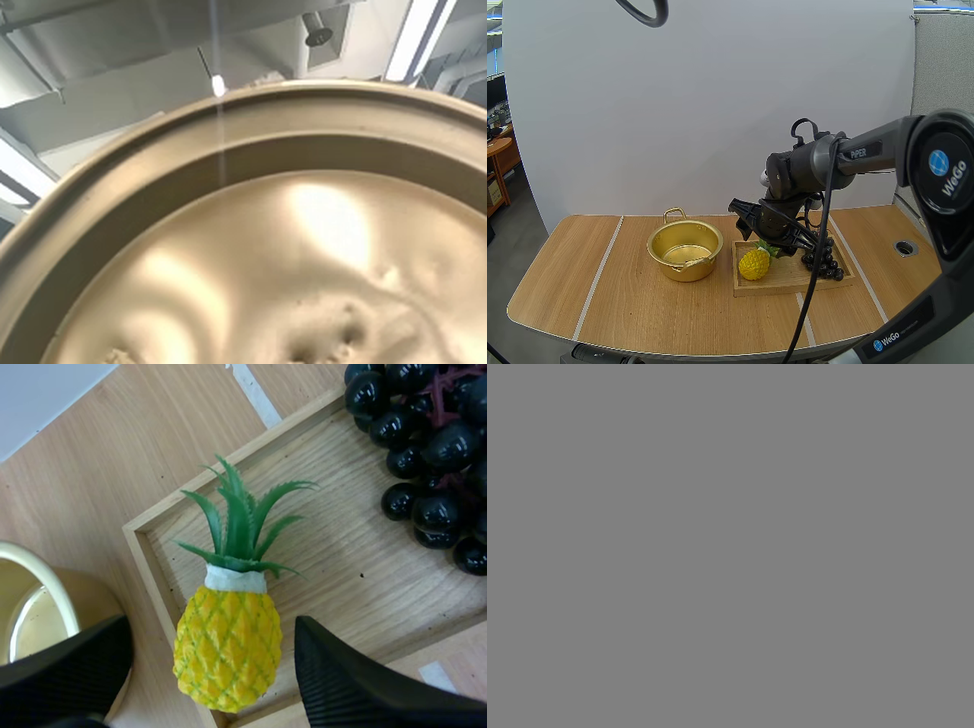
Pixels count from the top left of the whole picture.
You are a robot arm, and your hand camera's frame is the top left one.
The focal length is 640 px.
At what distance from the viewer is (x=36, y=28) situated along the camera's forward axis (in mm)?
1947

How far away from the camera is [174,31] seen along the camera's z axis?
2.082 m

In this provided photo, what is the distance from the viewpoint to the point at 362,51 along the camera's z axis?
8.961 ft

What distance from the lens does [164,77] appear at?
2.658 metres
